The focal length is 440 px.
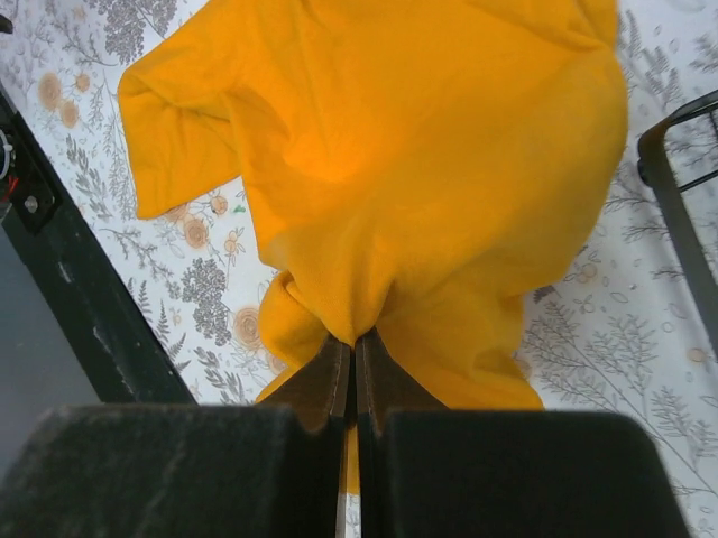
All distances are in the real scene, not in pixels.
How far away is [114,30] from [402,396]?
0.50 metres

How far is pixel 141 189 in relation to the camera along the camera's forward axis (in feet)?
1.42

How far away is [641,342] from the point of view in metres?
0.28

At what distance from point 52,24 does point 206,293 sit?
0.34m

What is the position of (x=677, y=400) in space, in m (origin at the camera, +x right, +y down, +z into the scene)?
(0.198, 0.079, 0.271)

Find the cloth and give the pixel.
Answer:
(393, 168)

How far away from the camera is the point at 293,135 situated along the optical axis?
35.0 cm

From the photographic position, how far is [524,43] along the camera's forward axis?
27.8 cm

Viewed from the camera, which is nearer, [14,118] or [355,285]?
[355,285]

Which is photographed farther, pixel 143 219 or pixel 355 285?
pixel 143 219

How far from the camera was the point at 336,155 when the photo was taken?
33.2 centimetres

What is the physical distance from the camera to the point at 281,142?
35.1 centimetres

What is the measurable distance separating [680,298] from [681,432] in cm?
8.4

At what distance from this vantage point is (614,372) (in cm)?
28.4

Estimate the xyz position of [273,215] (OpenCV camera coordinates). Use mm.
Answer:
(-66, -45, 338)

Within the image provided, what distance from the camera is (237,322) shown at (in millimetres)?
408

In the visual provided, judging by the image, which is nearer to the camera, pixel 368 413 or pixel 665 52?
pixel 368 413

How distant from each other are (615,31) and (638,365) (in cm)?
20.6
